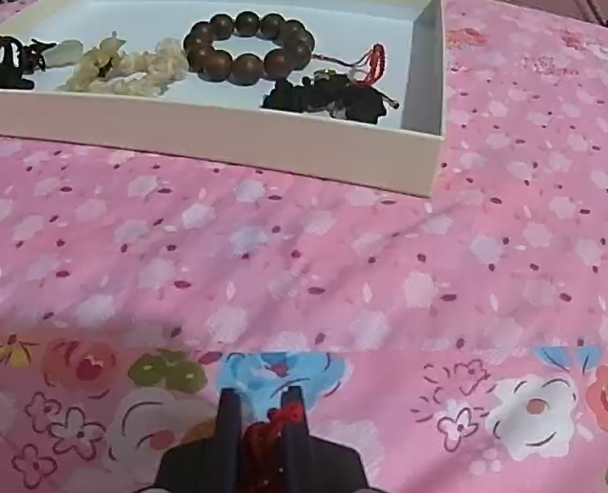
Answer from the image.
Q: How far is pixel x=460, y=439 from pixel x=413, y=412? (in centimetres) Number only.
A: 1.8
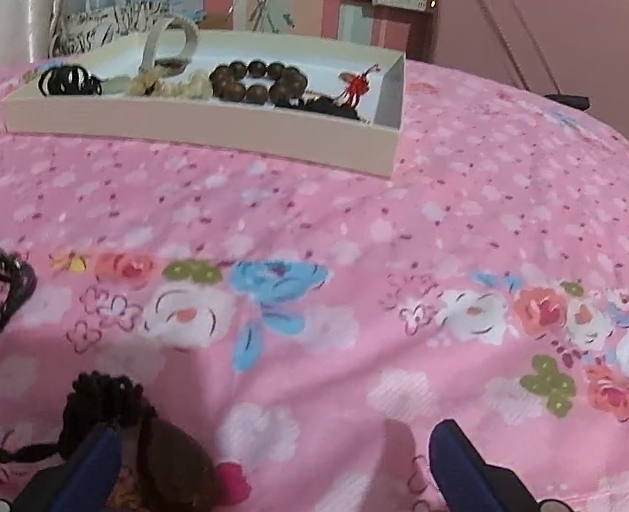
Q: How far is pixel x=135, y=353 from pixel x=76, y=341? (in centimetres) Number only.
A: 2.6
